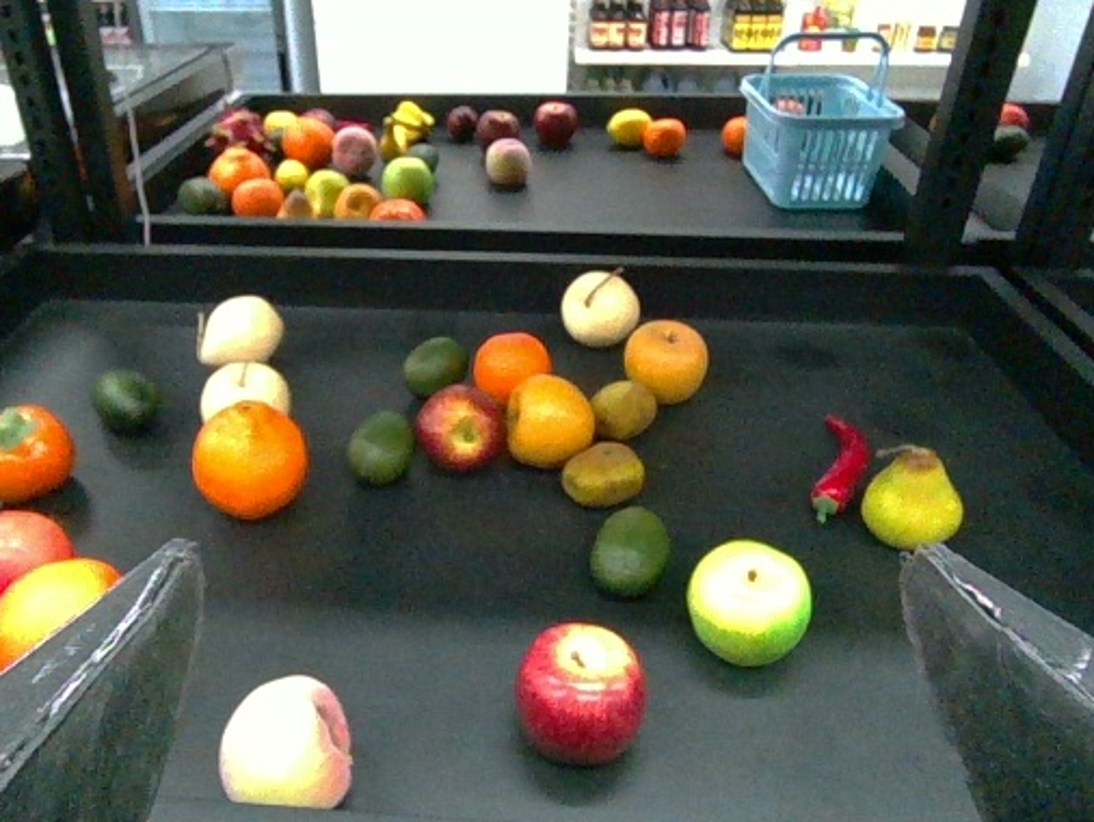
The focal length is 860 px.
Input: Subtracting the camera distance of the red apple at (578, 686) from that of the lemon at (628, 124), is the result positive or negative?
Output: positive
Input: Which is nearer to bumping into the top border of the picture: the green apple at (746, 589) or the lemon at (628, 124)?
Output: the lemon
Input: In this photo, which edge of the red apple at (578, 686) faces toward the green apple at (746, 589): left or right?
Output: right
